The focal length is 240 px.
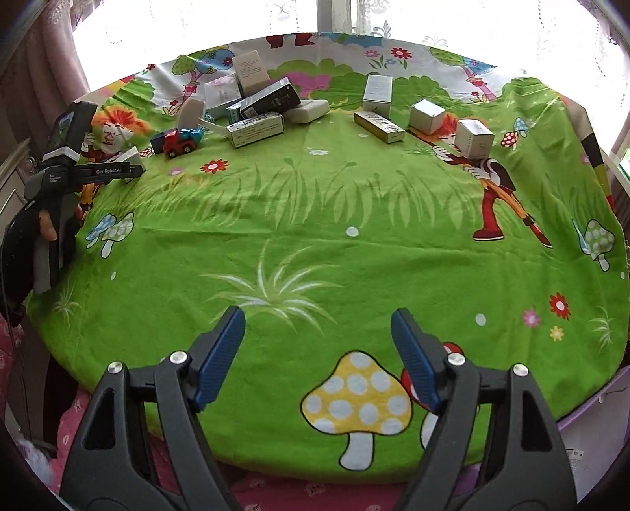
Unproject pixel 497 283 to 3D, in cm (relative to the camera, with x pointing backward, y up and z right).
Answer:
(-15.6, -3.2, 14.6)

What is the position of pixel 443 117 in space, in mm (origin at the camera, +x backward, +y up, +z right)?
(-299, 195, 192)

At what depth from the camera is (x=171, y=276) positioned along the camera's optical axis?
0.173 m

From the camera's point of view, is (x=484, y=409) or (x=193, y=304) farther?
(x=193, y=304)

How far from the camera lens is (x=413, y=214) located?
0.205 meters

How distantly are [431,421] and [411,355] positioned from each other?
0.242 ft

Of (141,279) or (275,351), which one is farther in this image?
(141,279)

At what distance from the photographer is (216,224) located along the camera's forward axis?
0.206m

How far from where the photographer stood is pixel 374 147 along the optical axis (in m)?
0.276

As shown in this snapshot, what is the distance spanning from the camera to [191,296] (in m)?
0.163

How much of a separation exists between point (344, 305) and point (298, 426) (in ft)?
0.279

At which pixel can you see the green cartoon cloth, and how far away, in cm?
(315, 219), 20.4 cm

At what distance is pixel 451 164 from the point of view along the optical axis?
25.6 cm

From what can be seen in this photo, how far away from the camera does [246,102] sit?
30.7 cm

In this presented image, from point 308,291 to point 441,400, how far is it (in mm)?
118

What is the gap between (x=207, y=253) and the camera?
0.611 ft

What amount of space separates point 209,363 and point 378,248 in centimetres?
14.6

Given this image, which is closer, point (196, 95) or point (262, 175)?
point (262, 175)
